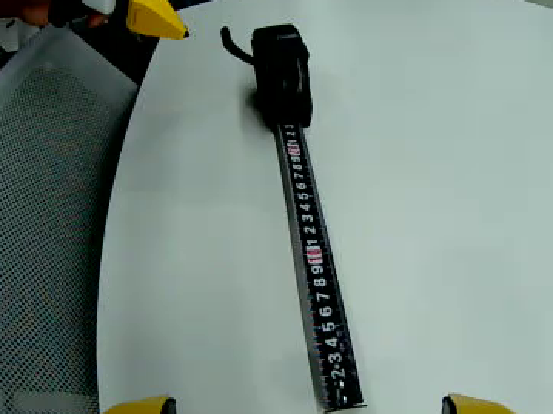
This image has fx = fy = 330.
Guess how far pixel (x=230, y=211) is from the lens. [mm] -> 259
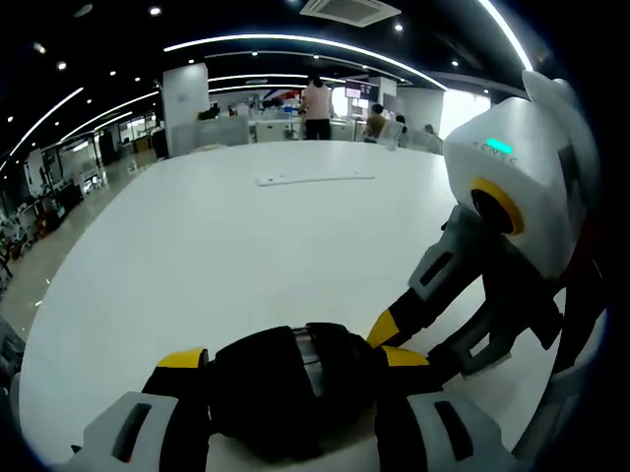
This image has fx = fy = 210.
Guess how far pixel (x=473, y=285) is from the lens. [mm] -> 202
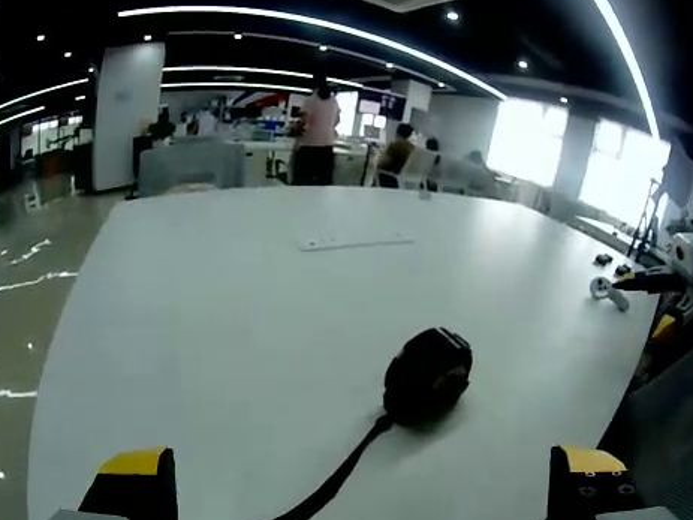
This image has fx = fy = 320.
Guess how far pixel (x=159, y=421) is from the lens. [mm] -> 229
